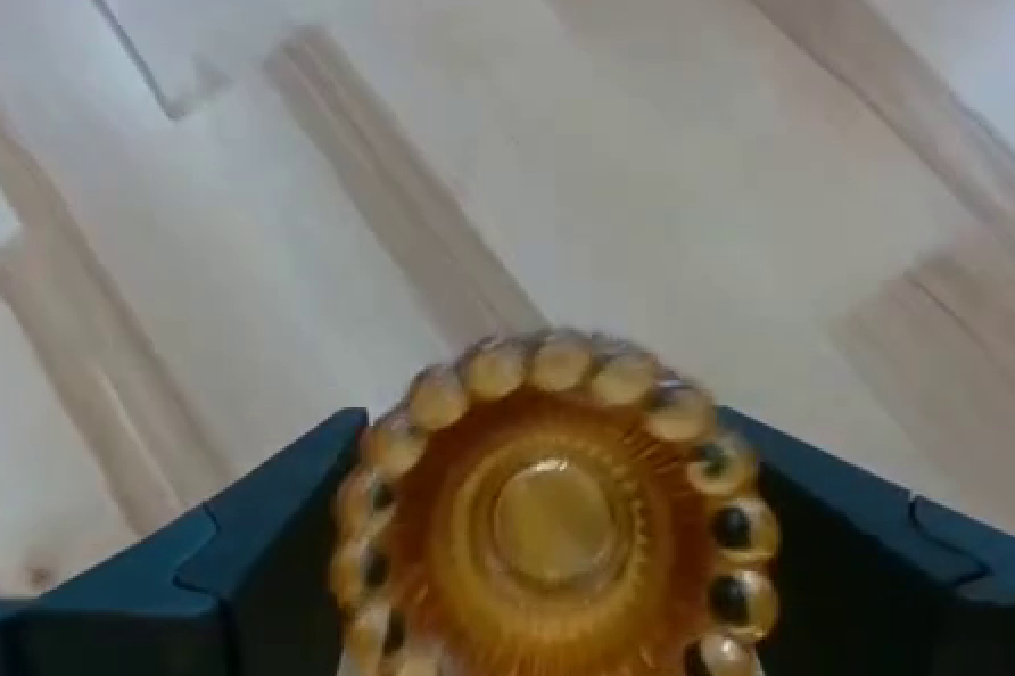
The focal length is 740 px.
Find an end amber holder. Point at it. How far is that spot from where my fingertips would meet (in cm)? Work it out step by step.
Where the fingertips would meet: at (549, 447), depth ≈ 10.9 cm
End amber holder: at (560, 533), depth ≈ 8.8 cm
Ahead = object depth − fingertip depth = 8.8 − 10.9 = -2.1 cm
Right of the fingertips ≈ -0.1 cm
Down from the fingertips ≈ 0.7 cm
Distance = √(ahead² + right² + down²) = √((-2.1)² + (-0.1)² + 0.7²) = 2.2 cm
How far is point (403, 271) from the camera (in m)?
0.159
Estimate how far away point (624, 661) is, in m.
0.083
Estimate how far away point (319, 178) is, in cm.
16.6
